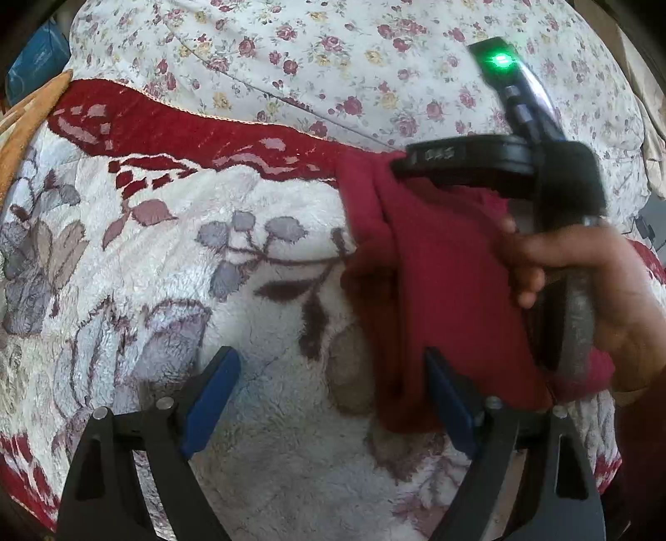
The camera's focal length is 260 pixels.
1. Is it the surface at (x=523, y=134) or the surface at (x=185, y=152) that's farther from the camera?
I think the surface at (x=185, y=152).
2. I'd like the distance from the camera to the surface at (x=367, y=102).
About 26.7 cm.
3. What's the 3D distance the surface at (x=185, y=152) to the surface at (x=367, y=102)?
Around 23.0 cm, point to point.
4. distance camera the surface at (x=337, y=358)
It's 12.4 cm away.
